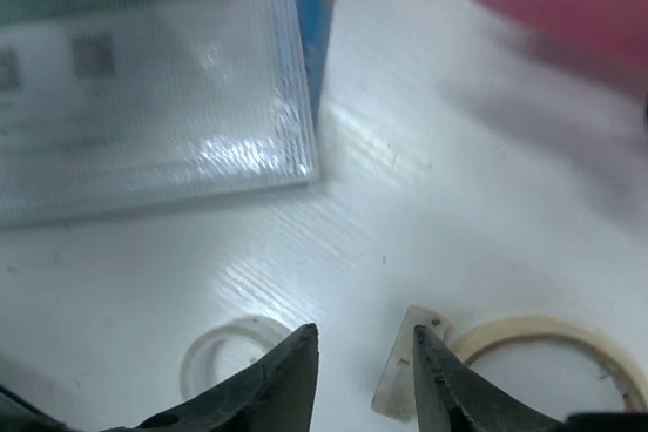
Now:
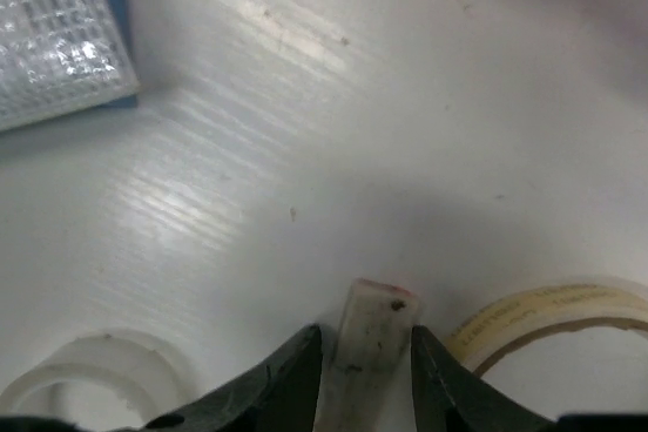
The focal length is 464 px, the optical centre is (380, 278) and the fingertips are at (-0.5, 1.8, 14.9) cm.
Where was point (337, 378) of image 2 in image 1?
[392, 367]
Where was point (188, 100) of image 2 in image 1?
[335, 187]
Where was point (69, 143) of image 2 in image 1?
[265, 203]
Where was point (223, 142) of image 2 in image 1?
[350, 212]
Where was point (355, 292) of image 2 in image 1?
[409, 313]
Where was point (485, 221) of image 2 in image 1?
[500, 276]
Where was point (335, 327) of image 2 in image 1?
[395, 333]
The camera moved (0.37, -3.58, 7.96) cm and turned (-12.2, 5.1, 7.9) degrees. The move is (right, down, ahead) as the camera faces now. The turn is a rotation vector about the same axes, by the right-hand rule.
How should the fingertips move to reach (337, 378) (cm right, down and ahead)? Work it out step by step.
Same point in image 1: (392, 367)
Lens distortion: small
With the camera's turn undone = (392, 367) rotated by (12.2, -5.1, -7.9) degrees = (356, 268)
Disparity in y = 268 - 378 = -110 px
Pixels from centre = 268 - 278 = -10 px
Depth = (focal length * move down - pixels from centre * move ahead) / disparity = (464 * (-3.58) - (-10) * 7.96) / (-110) = (-1661.12 - (-79.6)) / (-110) = -1581.52 / (-110) = 14.4 cm
Right of the camera = (x - centre x) * depth / focal length = (337 - 380) * 14.4 / 464 = -1.3 cm
Down from the camera = (y - centre y) * depth / focal length = (378 - 278) * 14.4 / 464 = 3.1 cm
From the fingertips = (right, down, depth) - fingertips = (-1.3, 3.1, 14.4) - (-0.5, 1.8, 14.9) = (-0.8, 1.3, -0.5) cm
Is that point where the fingertips would close? yes
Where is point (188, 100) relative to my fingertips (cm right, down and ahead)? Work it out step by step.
Same point in image 1: (335, 187)
Lens distortion: small
With the camera's turn undone = (335, 187) rotated by (12.2, -5.1, -7.9) degrees = (268, 87)
Disparity in x = 268 - 188 = 80 px
Pixels from centre = 268 - 380 = -112 px
Depth = (focal length * move right - pixels from centre * move ahead) / disparity = (464 * 0.37 - (-112) * 7.96) / 80 = (171.68 - (-891.52)) / 80 = 1063.2 / 80 = 13.3 cm
Right of the camera = (x - centre x) * depth / focal length = (188 - 380) * 13.3 / 464 = -5.5 cm
Down from the camera = (y - centre y) * depth / focal length = (100 - 278) * 13.3 / 464 = -5.1 cm
From the fingertips = (right, down, depth) - fingertips = (-5.5, -5.1, 13.3) - (-0.5, 1.8, 14.9) = (-5.0, -6.9, -1.6) cm
Is that point where the fingertips would close? no
